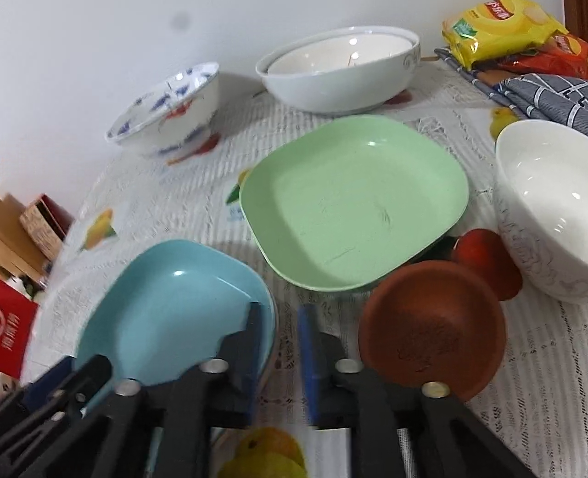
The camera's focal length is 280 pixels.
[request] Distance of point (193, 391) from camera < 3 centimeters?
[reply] No
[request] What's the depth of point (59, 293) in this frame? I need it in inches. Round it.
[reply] 10 inches
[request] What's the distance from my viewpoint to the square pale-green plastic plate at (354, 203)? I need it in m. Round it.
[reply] 0.21 meters
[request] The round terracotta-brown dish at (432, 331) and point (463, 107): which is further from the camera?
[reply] Point (463, 107)
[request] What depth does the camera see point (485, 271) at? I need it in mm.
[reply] 144 millimeters
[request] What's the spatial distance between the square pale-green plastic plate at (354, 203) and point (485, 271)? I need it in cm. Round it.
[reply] 11 centimeters
